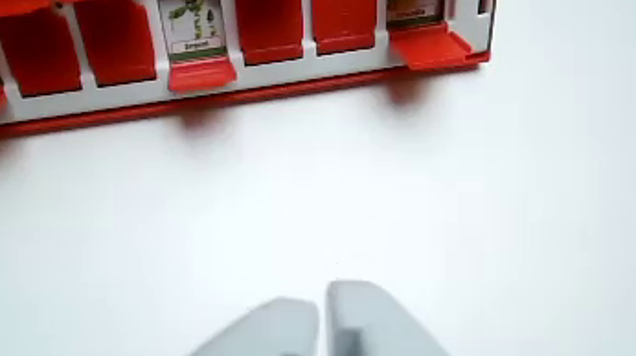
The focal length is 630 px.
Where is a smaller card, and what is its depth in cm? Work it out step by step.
Position in the image: (190, 11)
Edges: (165, 26), (221, 17)
Apparent size = √((221 - 165)² + (26 - 17)²) = 57 px
Real size ≈ 2.4 cm
Distance from the camera = focal length · real size / apparent size = 630 · 2.4 / 57 = 26.5 cm
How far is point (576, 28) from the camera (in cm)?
29.7
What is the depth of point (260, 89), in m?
0.284
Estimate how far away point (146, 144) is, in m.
0.282
